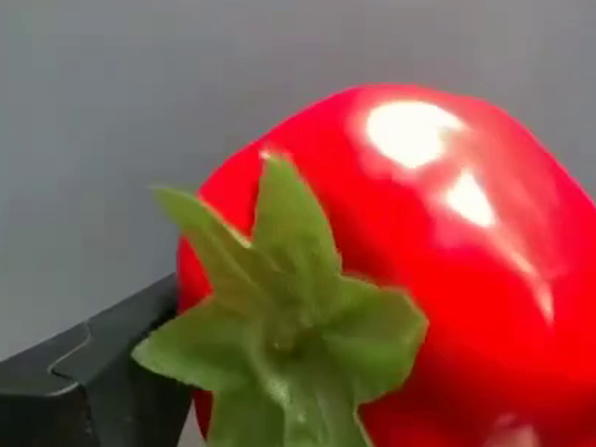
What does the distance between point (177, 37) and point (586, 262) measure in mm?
89

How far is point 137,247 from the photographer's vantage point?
0.118 m

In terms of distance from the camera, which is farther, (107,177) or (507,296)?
(107,177)

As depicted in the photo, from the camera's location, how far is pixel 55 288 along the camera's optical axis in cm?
12.0

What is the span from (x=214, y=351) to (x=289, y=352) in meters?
0.010

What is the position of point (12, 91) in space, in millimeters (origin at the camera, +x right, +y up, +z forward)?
(-60, 28, 107)

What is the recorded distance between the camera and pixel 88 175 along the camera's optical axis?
0.369ft

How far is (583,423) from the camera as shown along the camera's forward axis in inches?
2.44

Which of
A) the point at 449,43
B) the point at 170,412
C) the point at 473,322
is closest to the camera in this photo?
the point at 473,322

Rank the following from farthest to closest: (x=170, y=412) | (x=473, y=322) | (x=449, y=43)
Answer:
(x=449, y=43) > (x=170, y=412) > (x=473, y=322)

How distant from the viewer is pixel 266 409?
0.209 feet

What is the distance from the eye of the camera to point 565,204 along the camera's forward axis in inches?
2.62

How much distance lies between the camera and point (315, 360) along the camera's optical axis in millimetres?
63

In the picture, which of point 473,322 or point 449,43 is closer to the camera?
point 473,322

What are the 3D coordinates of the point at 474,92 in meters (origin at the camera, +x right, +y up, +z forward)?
(0.042, 0.031, 0.109)

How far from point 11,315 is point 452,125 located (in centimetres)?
11.2

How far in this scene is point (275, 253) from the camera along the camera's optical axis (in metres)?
0.064

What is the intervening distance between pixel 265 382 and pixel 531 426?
34 millimetres

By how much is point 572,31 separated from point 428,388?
0.093m

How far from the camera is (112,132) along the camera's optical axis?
0.110 m

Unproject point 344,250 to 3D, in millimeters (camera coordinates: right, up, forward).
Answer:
(6, -4, 64)

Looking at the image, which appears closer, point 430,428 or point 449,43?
point 430,428

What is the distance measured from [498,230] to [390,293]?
0.017m
